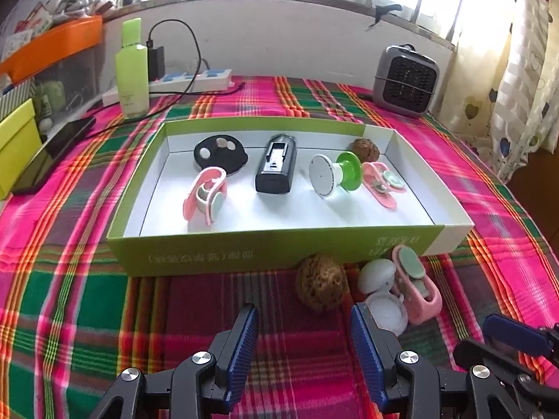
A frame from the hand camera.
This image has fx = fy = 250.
Suppose the pink clip at (411, 289) and the grey heater at (406, 81) traded spots. Would the pink clip at (411, 289) then be farther from the camera than the grey heater at (406, 81)?
yes
To crop the green bottle at (132, 75) out of the photo while keeping the white jar at (386, 313), which edge should you trim from: top or bottom?
top
To approach the pink clip at (411, 289) from the side facing the brown walnut at (321, 282), do I come in from the left or right, in the camera view?
left
Does a leftward nudge carry the grey heater at (406, 81) away from the centre or toward the centre of the image?
toward the centre
Of the black disc at (221, 152) or the green-white spool at (337, 173), which one would someone be wrong to call the one on the left in this photo?
the green-white spool
Seen by the camera, which item is not farther right, the green bottle at (132, 75) or the white cap at (376, 274)?
the green bottle
